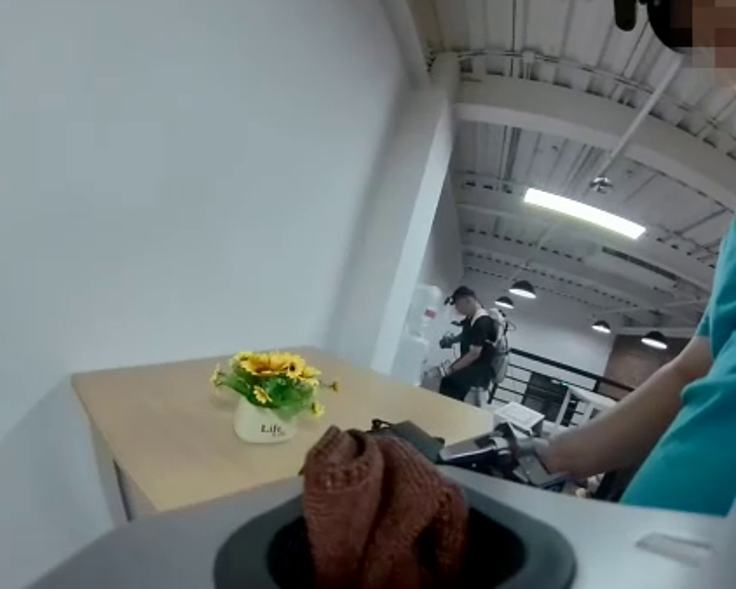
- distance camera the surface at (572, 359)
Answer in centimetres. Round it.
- Its depth is about 373cm.
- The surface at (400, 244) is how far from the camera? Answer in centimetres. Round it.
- Close to 151cm.
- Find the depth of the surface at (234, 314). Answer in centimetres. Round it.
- The camera is 85cm from the surface at (234, 314).
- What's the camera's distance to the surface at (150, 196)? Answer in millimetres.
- Maybe 527mm.
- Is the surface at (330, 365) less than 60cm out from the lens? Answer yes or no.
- no
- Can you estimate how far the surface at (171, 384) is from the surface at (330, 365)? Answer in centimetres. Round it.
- They're about 63cm apart.
